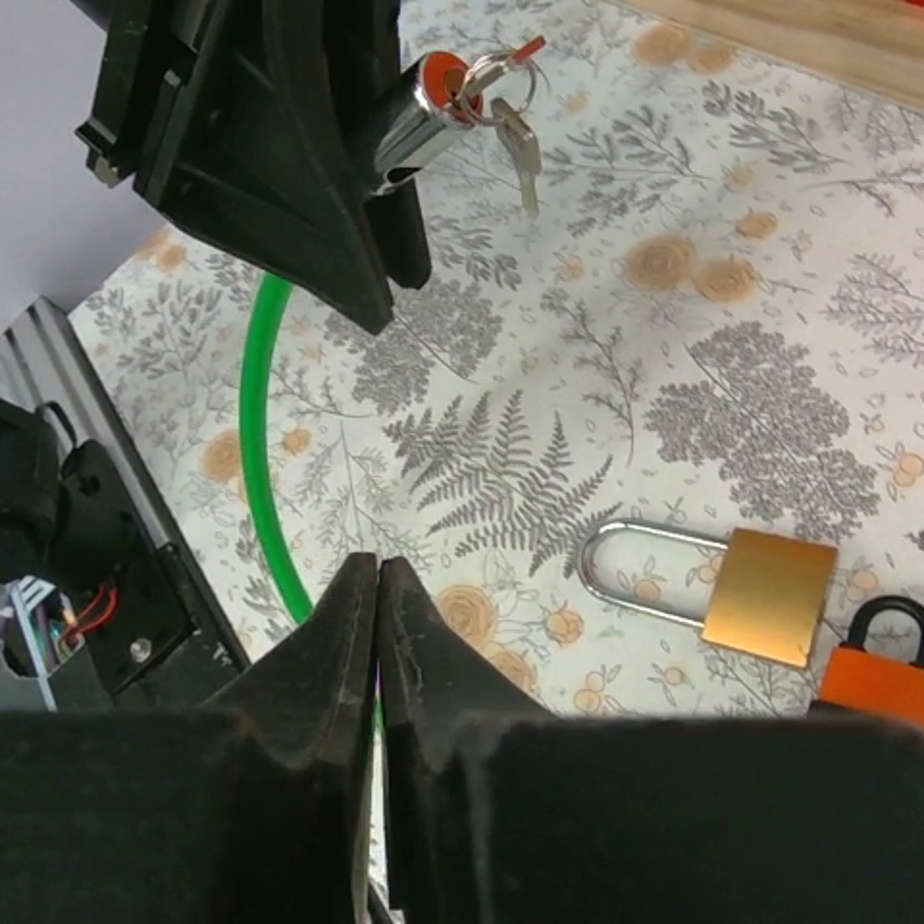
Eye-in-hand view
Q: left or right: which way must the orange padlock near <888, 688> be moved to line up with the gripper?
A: left
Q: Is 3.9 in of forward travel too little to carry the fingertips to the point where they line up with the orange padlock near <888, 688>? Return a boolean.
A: false
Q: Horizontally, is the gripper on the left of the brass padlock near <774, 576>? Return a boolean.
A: true
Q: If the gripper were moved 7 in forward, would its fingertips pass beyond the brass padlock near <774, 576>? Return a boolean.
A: true
